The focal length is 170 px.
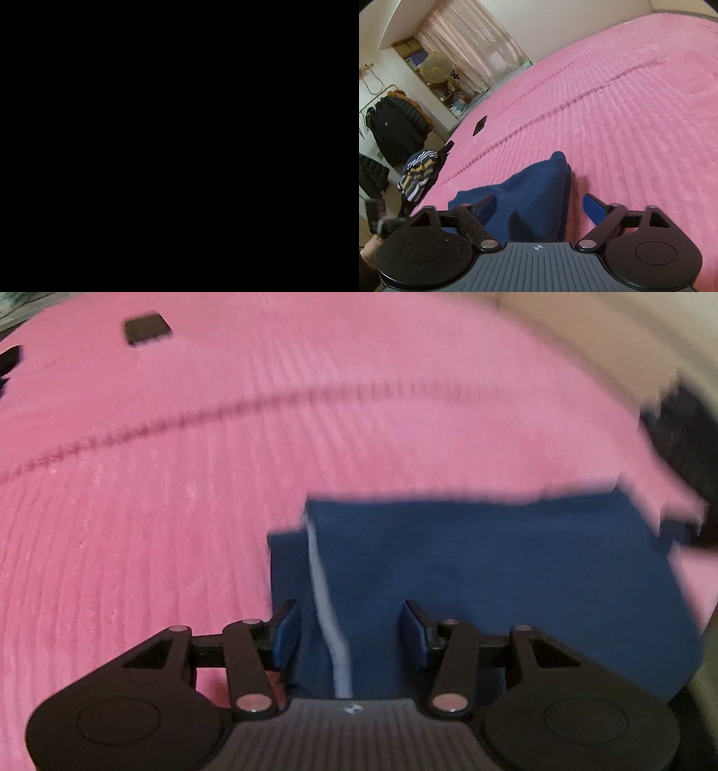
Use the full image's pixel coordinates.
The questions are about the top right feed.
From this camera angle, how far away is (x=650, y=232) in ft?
0.191

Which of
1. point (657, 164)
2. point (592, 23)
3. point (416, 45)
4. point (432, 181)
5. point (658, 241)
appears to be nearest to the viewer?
point (658, 241)

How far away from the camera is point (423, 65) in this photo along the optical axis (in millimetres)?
1645

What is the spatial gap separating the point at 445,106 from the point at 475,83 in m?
0.605

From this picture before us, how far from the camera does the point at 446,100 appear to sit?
2303 millimetres

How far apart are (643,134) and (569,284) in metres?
0.238

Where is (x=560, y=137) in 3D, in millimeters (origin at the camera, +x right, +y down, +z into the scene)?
(42, -38, 333)

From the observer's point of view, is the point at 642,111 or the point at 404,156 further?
the point at 404,156

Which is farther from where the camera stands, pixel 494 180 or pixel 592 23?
pixel 592 23

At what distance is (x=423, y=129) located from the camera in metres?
1.307

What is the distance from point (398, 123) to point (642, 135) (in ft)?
5.829

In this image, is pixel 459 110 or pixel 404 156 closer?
pixel 404 156

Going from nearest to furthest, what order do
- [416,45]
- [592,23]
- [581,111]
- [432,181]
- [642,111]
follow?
[642,111] < [581,111] < [432,181] < [592,23] < [416,45]

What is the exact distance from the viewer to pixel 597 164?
23.6cm

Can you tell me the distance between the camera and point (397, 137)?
1148 mm

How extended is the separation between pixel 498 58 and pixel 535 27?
121.5cm

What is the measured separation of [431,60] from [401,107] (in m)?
0.972

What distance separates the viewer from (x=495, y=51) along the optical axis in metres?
2.093

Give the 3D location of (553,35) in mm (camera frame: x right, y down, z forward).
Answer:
(121, -1057, 1203)

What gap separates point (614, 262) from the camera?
0.046 meters

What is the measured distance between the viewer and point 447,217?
3.07 inches

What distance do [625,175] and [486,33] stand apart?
2.623 m

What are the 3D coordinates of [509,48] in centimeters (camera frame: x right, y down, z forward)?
(-44.4, -157.3, 205.7)
